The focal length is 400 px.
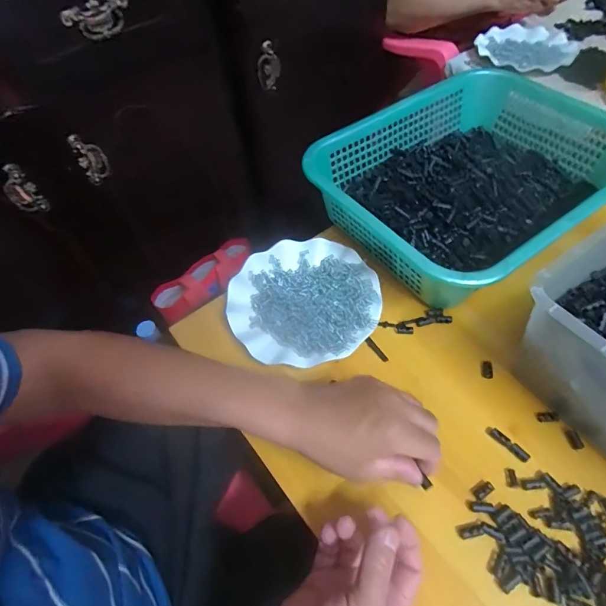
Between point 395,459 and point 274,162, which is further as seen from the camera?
point 274,162

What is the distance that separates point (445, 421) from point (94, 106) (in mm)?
648

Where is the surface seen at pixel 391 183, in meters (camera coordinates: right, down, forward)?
(0.123, -0.165, 0.549)

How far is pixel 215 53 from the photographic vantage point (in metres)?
0.655

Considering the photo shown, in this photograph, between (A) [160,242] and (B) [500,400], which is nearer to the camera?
(B) [500,400]

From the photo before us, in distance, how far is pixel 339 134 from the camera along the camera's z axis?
0.545 meters

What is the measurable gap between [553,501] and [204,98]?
0.747 metres

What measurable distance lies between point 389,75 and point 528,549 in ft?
3.215

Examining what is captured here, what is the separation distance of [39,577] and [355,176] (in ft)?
1.839

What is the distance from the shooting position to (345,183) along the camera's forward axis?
23.09 inches

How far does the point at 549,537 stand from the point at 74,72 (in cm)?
77.3

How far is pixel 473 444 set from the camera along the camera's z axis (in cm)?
39.4

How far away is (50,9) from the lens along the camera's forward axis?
0.497m

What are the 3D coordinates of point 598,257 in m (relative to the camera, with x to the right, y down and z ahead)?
(0.311, -0.048, 0.418)

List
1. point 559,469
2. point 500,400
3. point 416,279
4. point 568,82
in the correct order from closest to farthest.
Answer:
point 559,469
point 500,400
point 416,279
point 568,82

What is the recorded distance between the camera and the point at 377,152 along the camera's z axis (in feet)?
1.947

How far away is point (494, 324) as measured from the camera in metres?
0.469

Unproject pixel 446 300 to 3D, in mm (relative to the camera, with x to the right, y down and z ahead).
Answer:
(166, -3, 462)

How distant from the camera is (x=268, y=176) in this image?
3.012 feet

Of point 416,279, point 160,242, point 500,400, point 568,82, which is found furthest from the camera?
point 160,242

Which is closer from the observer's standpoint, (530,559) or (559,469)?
(530,559)

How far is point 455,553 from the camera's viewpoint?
1.128ft

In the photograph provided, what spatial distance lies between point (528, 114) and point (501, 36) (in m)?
0.371
